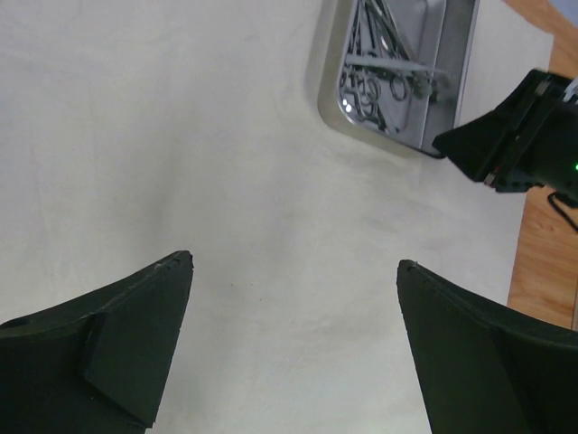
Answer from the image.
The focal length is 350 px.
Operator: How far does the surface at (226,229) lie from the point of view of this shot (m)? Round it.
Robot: 0.31 metres
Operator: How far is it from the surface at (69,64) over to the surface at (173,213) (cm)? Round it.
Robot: 13 centimetres
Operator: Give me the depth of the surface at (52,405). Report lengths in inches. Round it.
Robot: 3 inches
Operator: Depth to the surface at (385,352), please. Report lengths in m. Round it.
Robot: 0.39 metres
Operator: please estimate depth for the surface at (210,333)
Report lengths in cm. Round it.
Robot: 30 centimetres
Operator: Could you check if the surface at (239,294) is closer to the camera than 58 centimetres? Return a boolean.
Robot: True
